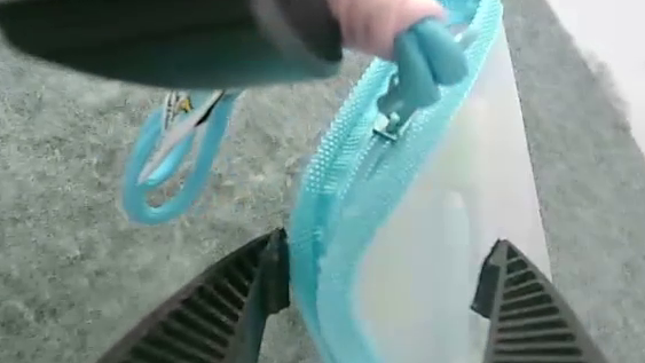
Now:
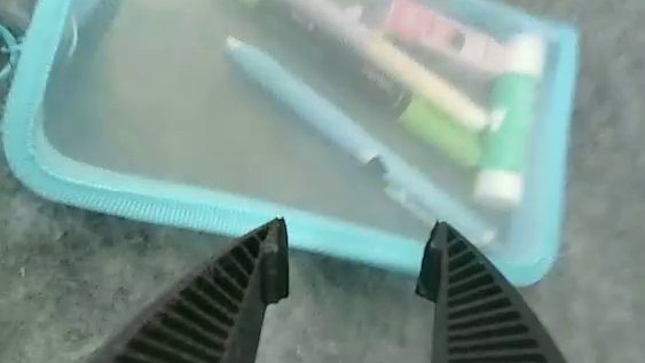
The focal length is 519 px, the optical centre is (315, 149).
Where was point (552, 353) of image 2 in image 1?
on the gripper
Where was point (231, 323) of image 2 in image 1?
on the gripper
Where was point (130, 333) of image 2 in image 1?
on the gripper
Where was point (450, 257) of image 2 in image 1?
on the gripper
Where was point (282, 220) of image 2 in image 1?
on the gripper
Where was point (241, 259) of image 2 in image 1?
on the gripper
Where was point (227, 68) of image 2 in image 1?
hidden
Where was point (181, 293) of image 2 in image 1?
on the gripper
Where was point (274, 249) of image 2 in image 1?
on the gripper
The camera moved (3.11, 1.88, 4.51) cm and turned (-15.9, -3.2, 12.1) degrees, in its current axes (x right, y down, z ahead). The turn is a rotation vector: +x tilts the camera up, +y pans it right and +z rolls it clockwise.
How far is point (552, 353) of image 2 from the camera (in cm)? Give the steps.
Same point in image 1: it moves with the camera, so can't triangulate
Estimated depth ≈ 8.9 cm
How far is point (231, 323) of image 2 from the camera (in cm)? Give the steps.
Same point in image 1: it moves with the camera, so can't triangulate
Estimated depth ≈ 9.7 cm
